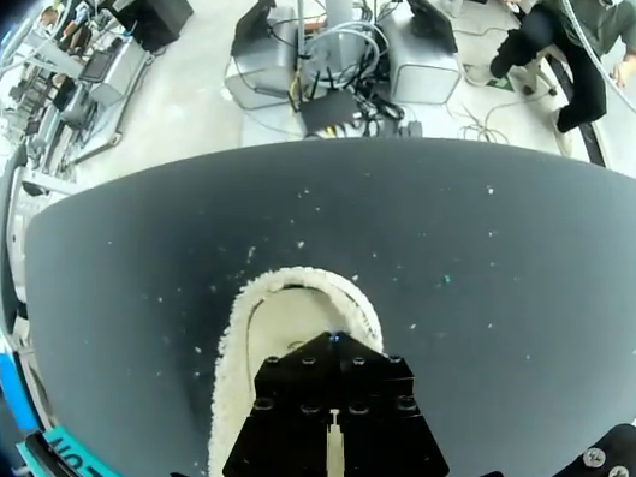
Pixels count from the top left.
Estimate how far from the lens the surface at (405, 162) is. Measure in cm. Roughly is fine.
Around 14 centimeters.
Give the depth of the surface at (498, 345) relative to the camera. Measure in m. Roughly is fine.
Around 0.12 meters.
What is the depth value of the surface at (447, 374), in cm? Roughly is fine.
Around 13 centimeters.
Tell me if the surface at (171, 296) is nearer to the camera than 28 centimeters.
Yes.
